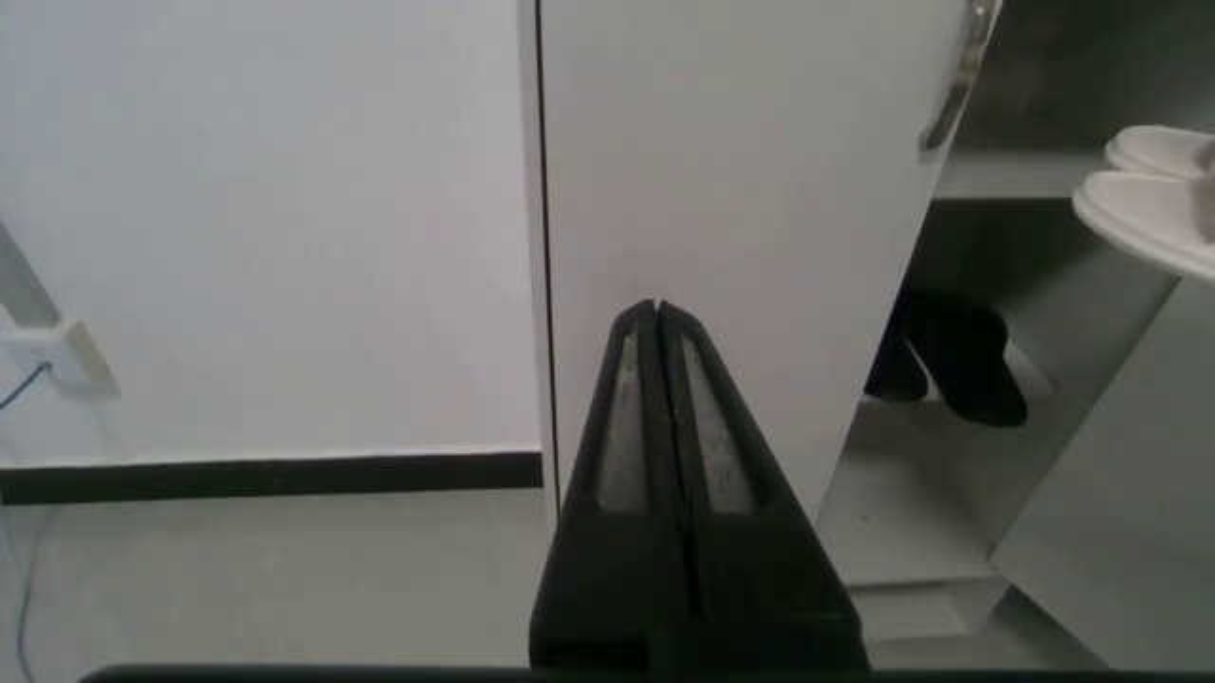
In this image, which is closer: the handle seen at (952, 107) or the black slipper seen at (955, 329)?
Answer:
the handle
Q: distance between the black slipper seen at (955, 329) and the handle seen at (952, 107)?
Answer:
roughly 12.6 inches
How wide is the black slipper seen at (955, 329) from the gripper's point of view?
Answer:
roughly 2.9 inches
